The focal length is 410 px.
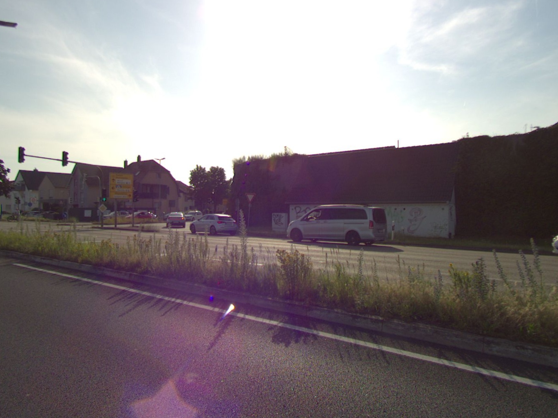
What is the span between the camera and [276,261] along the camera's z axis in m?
11.7

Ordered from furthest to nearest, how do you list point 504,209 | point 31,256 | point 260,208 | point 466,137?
1. point 260,208
2. point 466,137
3. point 504,209
4. point 31,256

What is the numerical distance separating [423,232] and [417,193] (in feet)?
8.30

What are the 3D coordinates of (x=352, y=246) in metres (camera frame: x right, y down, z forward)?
(3.39, 1.72, 19.58)

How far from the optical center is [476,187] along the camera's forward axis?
2807cm

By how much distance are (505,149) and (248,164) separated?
2135 centimetres

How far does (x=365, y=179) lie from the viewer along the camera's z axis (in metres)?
31.4

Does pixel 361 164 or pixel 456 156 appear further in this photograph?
pixel 361 164

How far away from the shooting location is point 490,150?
2806cm

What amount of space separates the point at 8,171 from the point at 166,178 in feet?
96.5

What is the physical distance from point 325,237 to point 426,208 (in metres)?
10.4

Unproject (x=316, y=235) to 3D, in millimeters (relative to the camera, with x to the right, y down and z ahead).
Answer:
(1822, 1316, 20894)

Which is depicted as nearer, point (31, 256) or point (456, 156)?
point (31, 256)

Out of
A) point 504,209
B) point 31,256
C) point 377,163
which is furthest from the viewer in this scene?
point 377,163

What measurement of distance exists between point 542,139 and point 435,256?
54.7 feet

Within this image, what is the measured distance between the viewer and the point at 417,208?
28174 millimetres

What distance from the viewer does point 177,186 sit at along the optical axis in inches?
2944

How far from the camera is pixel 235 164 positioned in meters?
42.3

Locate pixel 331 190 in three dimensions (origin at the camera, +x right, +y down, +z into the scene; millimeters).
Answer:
(4036, -1433, 32357)

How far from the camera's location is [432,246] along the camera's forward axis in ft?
67.9

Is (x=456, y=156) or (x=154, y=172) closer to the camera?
(x=456, y=156)

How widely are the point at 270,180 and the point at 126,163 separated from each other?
48084 mm

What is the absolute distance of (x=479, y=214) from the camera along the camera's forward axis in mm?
27773
